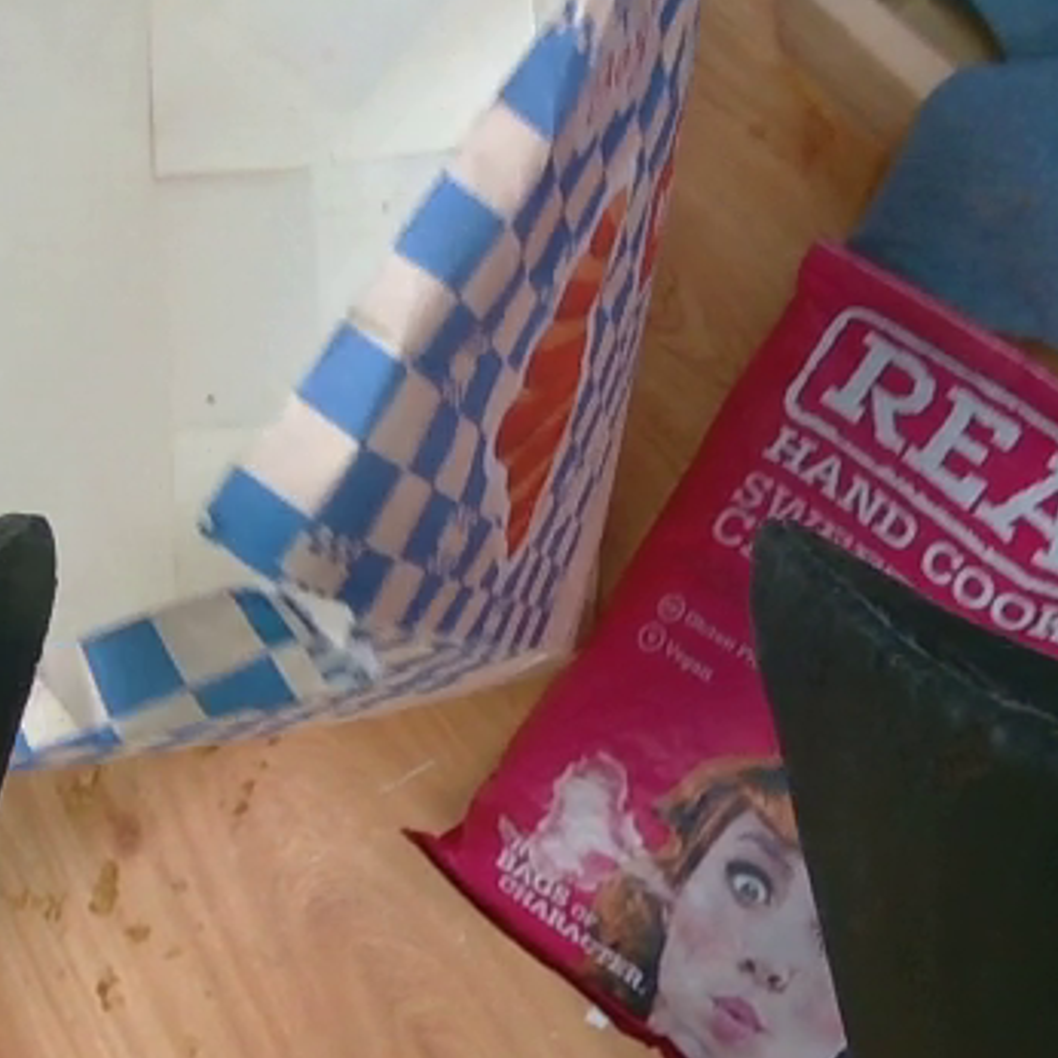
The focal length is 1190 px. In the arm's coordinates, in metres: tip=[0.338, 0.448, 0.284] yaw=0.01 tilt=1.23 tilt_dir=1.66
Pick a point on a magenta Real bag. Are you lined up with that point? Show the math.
Magenta Real bag: at (628, 845)
Going straight down, the gripper lands at: (594, 711)
Gap right in the picture ≈ 0.008 m
Gap up in the picture ≈ -0.036 m
Picture right, in the arm's axes = (cos(yaw), sin(yaw)) = (cos(0.01), sin(0.01)) = (1.000, 0.010)
Picture up, in the arm's axes = (-sin(yaw), cos(yaw)) = (-0.010, 1.000)
Move = gap right * picture right + gap up * picture up = 0.008 * (1.000, 0.010) + (-0.036) * (-0.010, 1.000) = (0.008, -0.036) m
Target = tip + move = (0.338, 0.448) + (0.008, -0.036) = (0.346, 0.412) m
Length of the move = sqrt(0.008^2 + (-0.036)^2) = 0.037 m
Lined up (within 0.02 m)? 0.037 >= 0.02, so no
